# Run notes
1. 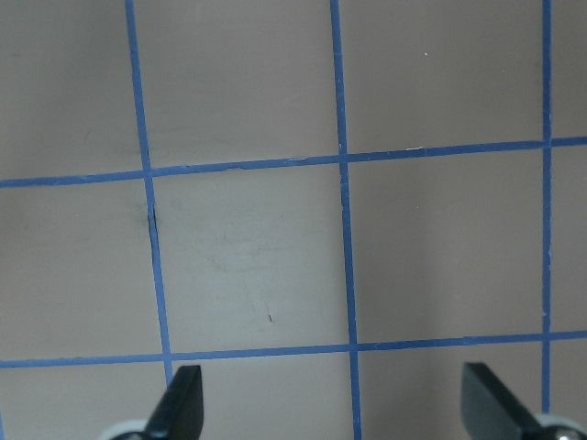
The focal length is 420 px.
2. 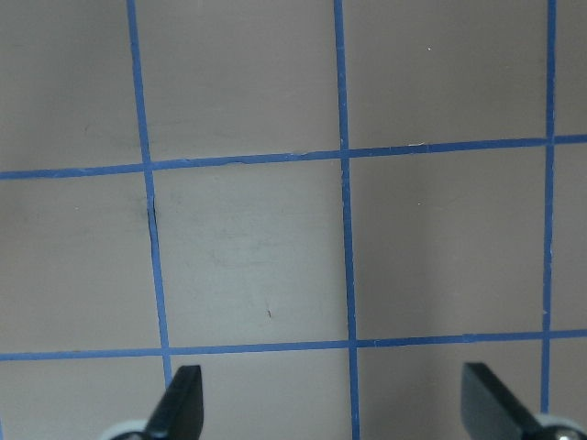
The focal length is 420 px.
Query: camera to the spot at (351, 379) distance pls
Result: Seen from the camera, the spot at (351, 379) lies at a depth of 0.546 m.
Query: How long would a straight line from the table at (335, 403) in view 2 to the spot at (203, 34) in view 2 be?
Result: The actual distance between the table at (335, 403) in view 2 and the spot at (203, 34) in view 2 is close to 0.487 m.
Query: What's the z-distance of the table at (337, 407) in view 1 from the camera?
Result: Seen from the camera, the table at (337, 407) in view 1 lies at a depth of 0.552 m.
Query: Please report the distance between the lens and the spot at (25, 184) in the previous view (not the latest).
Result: The spot at (25, 184) in the previous view (not the latest) sits 0.531 m from the camera.
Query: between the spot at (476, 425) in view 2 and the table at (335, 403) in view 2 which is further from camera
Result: Of the spot at (476, 425) in view 2 and the table at (335, 403) in view 2, the camera is farther from the table at (335, 403) in view 2.
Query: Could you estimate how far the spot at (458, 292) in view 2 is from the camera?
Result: The distance from the camera to the spot at (458, 292) in view 2 is 0.526 m.
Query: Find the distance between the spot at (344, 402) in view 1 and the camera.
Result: As far as I can tell, the spot at (344, 402) in view 1 is 0.551 m from the camera.
